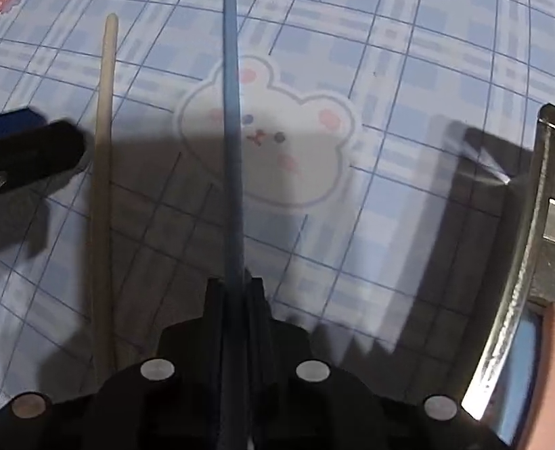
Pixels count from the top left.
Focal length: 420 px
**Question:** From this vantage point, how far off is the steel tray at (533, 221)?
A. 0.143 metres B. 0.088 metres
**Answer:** B

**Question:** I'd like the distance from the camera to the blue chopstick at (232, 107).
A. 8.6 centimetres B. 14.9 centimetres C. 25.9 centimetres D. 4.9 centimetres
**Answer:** B

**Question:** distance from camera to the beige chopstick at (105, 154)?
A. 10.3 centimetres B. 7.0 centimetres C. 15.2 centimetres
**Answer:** C

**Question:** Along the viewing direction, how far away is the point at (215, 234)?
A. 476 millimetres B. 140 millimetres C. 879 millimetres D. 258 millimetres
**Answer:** B

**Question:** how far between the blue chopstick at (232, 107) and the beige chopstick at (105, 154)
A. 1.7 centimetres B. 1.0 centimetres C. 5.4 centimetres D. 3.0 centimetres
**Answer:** C

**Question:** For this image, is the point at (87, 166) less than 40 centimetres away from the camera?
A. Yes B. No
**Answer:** A

